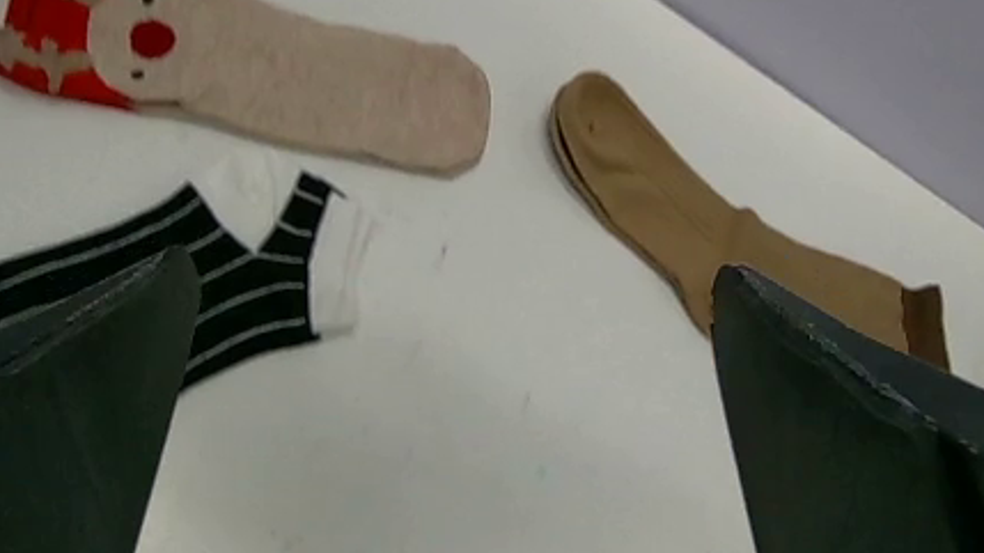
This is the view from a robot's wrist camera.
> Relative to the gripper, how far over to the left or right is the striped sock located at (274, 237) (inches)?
left: 3.8 inches
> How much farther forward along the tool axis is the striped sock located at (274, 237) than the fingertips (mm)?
about 162 millimetres
